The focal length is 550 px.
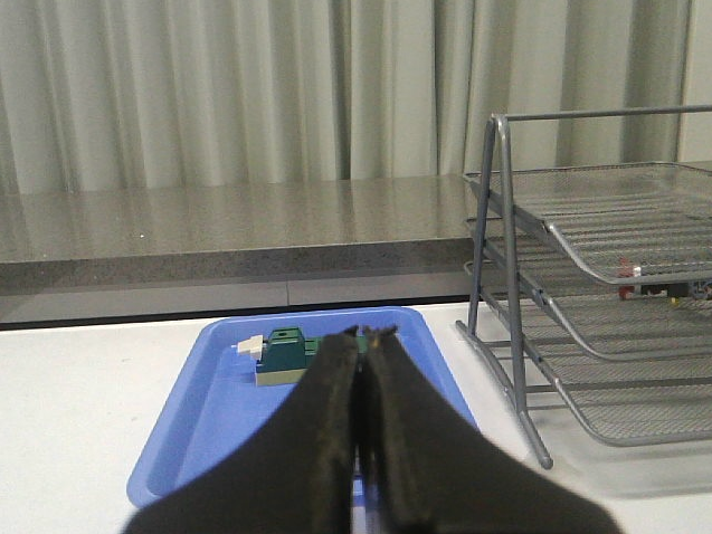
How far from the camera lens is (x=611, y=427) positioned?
0.465 meters

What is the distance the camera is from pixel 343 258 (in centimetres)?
77.1

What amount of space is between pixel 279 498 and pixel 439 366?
0.501 metres

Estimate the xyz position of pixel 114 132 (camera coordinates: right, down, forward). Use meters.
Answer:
(-0.577, -0.322, 1.307)

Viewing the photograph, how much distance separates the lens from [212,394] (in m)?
0.567

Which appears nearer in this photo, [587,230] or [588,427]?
[588,427]

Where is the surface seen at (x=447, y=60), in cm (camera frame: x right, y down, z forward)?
(20.4, -45.9, 120.5)

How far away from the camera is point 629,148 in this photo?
4.251ft

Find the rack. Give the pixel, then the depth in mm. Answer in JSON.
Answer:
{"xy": [603, 256], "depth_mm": 433}

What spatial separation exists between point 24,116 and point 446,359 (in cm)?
113.0

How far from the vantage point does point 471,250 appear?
775 millimetres

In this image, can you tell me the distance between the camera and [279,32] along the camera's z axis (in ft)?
3.841

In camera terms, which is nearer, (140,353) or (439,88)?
(140,353)

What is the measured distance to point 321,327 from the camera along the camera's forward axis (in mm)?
687

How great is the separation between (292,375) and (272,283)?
0.231 meters

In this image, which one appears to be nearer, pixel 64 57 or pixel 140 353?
pixel 140 353

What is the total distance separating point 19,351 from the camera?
696 mm

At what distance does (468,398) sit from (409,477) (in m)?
0.506
